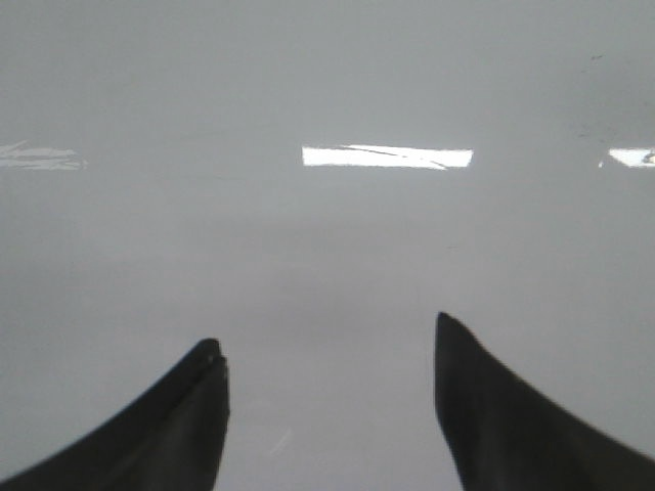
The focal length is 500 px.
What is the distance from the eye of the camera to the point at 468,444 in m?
0.10

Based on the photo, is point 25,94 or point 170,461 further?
point 25,94

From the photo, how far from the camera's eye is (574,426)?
75mm

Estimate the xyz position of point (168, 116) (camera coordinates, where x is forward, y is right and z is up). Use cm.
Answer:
(39.9, -12.3, 9.3)

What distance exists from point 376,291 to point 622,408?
0.22 m

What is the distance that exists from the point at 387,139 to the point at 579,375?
241 millimetres

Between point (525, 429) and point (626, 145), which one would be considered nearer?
point (525, 429)

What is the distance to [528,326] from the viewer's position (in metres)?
0.40

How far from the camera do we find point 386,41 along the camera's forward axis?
15.26 inches

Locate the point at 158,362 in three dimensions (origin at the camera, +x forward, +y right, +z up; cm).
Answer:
(41.5, -13.6, -10.6)

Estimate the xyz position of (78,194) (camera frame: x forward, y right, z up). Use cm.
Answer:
(40.7, -19.7, 3.1)

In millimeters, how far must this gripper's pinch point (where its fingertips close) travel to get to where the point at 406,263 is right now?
291

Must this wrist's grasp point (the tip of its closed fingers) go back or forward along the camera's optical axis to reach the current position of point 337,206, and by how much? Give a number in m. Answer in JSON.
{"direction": "forward", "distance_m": 0.283}

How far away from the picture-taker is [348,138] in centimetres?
39.5

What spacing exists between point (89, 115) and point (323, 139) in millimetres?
186

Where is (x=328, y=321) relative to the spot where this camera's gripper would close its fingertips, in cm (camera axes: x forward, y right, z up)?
(29.0, 0.0, -3.9)

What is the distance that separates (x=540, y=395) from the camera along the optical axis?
0.08 metres

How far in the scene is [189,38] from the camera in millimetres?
393

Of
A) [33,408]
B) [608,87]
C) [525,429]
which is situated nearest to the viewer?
[525,429]

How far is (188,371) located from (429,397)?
1.144 feet

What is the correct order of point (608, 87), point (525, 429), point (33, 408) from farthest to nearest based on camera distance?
point (33, 408)
point (608, 87)
point (525, 429)

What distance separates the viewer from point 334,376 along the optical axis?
1.345 ft

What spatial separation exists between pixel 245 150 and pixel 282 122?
37mm

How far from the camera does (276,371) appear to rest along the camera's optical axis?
411mm

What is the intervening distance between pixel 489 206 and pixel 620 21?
0.545ft

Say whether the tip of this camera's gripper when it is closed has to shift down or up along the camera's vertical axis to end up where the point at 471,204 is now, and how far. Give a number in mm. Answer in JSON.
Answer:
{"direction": "up", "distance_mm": 55}
